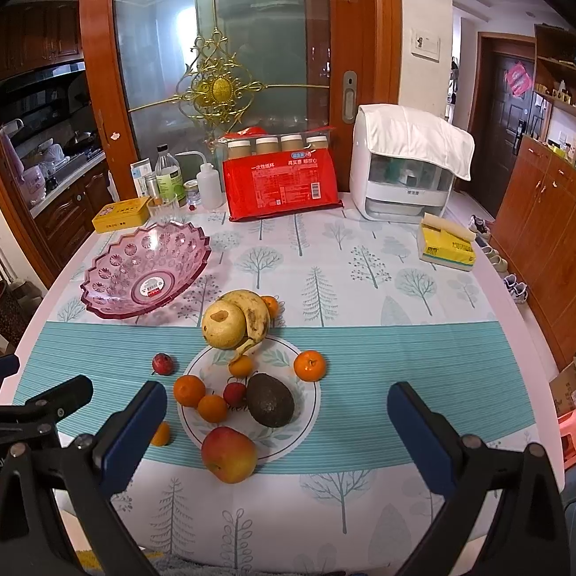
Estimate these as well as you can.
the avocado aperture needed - 2.3 inches
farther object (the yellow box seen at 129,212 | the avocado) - The yellow box
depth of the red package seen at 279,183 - 23.8 inches
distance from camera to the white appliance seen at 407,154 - 18.5 inches
